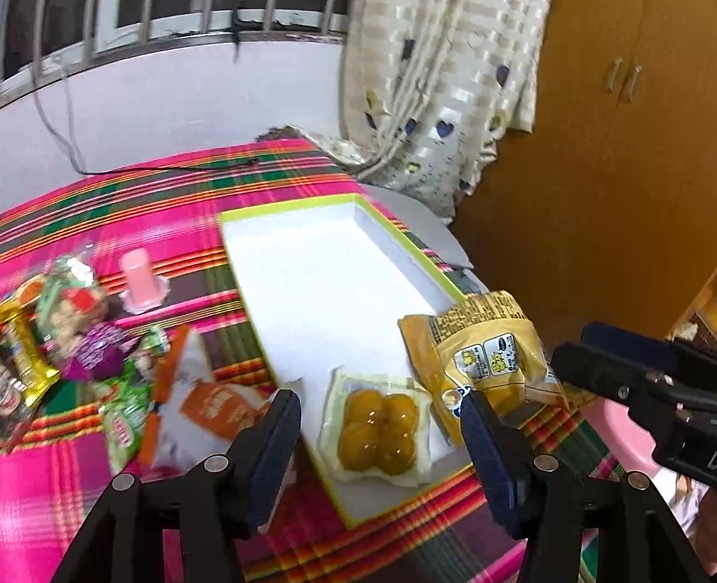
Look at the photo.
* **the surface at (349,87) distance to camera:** 68.5cm
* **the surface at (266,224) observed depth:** 32.2cm
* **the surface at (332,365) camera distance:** 22.8cm
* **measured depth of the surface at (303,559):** 13.3cm
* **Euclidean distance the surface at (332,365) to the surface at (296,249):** 13.6cm
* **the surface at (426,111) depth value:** 74.3cm
